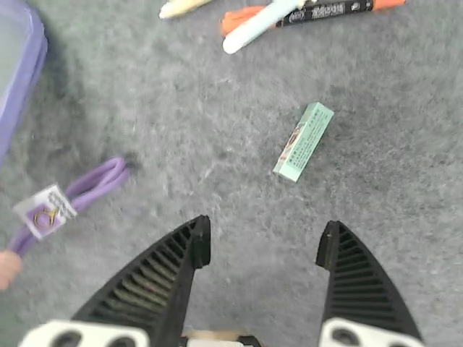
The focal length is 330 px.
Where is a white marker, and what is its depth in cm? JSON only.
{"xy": [264, 22], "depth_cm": 23.4}
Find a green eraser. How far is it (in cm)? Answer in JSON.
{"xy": [304, 140], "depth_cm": 24.1}
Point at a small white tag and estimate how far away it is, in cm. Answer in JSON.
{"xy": [45, 210], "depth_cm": 22.8}
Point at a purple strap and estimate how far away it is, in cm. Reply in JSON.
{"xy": [79, 189], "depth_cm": 25.4}
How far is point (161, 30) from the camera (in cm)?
25.4
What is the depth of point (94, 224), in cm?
25.6
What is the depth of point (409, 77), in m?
0.258
